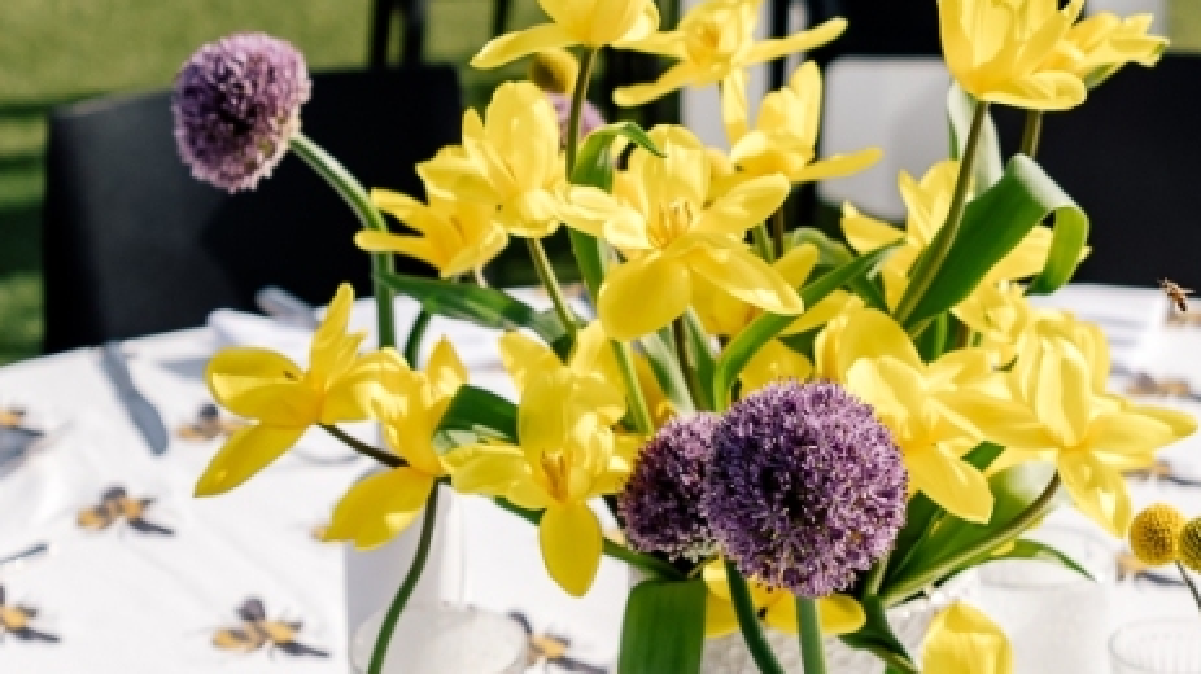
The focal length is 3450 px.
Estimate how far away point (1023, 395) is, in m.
2.006
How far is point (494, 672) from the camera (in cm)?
226.0
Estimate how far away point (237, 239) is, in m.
3.255
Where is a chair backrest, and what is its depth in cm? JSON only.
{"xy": [208, 232], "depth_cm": 323.8}
